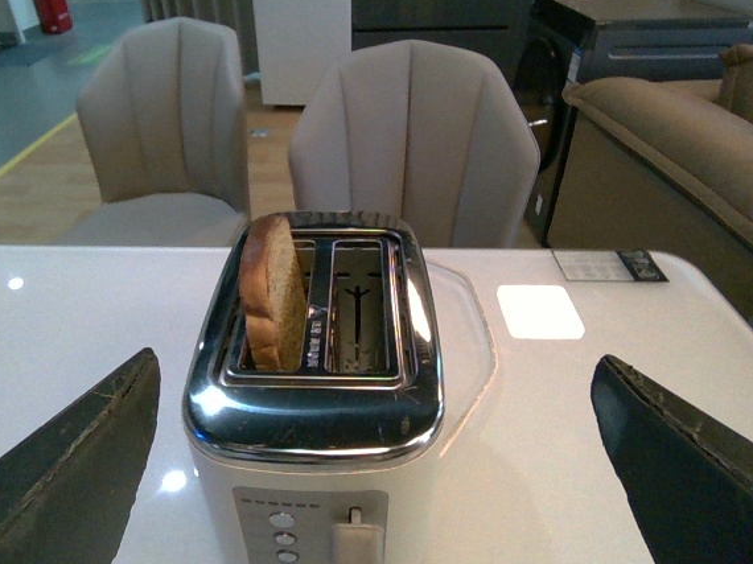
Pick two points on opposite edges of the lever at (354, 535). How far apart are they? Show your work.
Actual size ≈ 3.1 cm
Edge pixels: (330, 535), (383, 535)
Apparent size = 383 - 330 = 53 px
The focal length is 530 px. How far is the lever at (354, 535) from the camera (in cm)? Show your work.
Distance from the camera = focal length × actual size / apparent size = 530 × 3.1 / 53 = 31.0 cm
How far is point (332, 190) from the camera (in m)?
1.10
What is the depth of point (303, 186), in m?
1.06
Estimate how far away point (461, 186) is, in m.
1.13
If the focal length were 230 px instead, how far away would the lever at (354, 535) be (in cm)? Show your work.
Distance from the camera = focal length × actual size / apparent size = 230 × 3.1 / 53 = 13.5 cm
